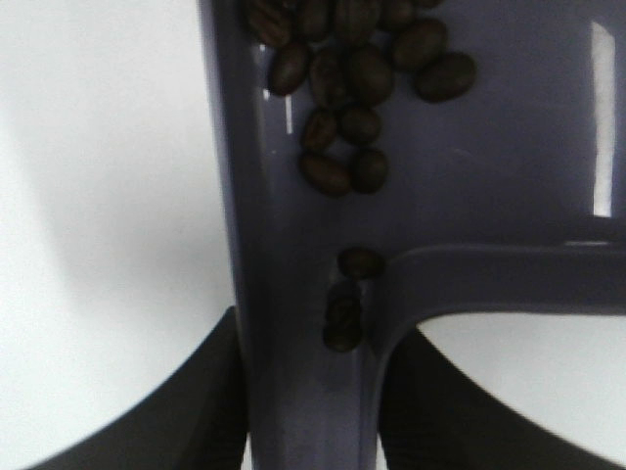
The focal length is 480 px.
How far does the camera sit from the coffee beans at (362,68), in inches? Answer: I'd estimate 3.6 in.
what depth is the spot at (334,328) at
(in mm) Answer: 114 mm, roughly.
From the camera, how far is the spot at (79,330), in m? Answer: I'd estimate 0.139 m.
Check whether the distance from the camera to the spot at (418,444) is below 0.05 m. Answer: nope
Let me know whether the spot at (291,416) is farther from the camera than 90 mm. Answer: yep
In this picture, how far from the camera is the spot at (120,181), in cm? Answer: Roughly 11.8 cm from the viewpoint.
